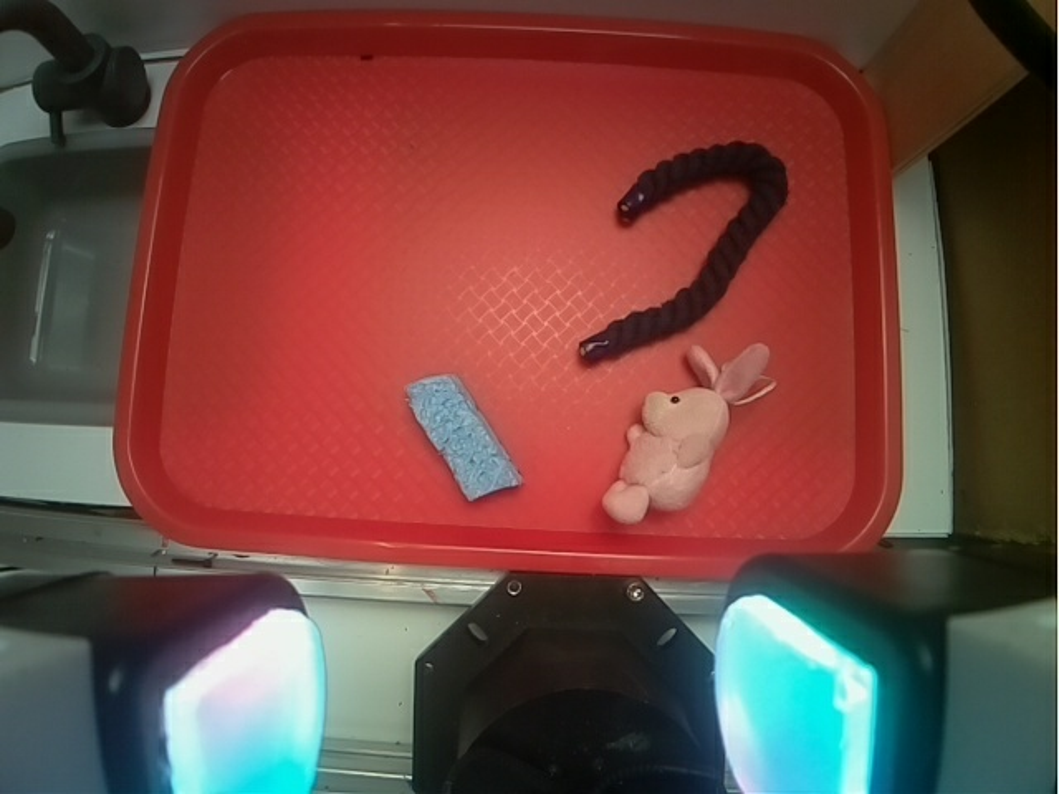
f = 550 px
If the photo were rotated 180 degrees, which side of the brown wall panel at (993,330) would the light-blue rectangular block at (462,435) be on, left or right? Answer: right
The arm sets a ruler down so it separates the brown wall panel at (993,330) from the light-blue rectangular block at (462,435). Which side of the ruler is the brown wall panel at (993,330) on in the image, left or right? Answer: right
